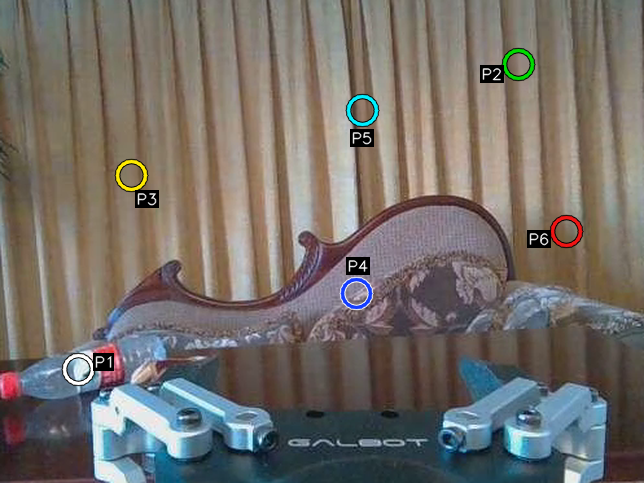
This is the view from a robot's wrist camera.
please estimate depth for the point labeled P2 I'd say 2.56 meters.
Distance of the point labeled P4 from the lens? Depth: 1.86 meters.
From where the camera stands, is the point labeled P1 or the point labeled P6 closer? That's the point labeled P1.
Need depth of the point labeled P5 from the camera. It's about 2.57 meters away.
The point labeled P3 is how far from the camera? It's roughly 2.58 meters from the lens.
